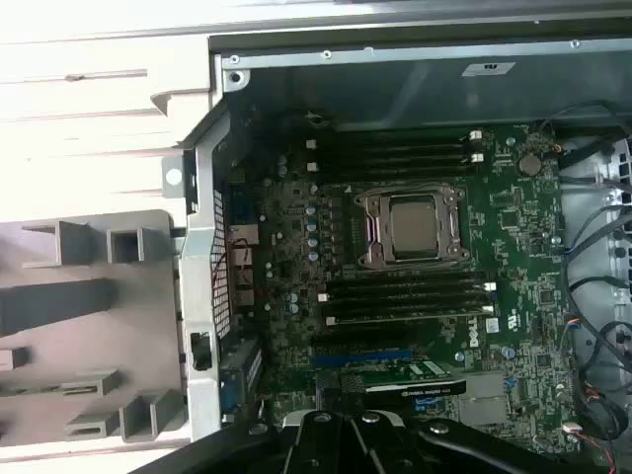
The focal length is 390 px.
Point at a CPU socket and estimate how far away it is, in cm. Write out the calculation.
Location: (411, 219)
Edge pixels: (367, 229), (458, 223)
Apparent size = √((458 - 367)² + (229 - 223)²) = 91 px
Real size ≈ 8.3 cm
Distance = focal length × real size / apparent size = 390 × 8.3 / 91 = 35.6 cm
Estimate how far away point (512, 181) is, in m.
0.363
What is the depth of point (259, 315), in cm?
35.0
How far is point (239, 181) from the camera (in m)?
0.334
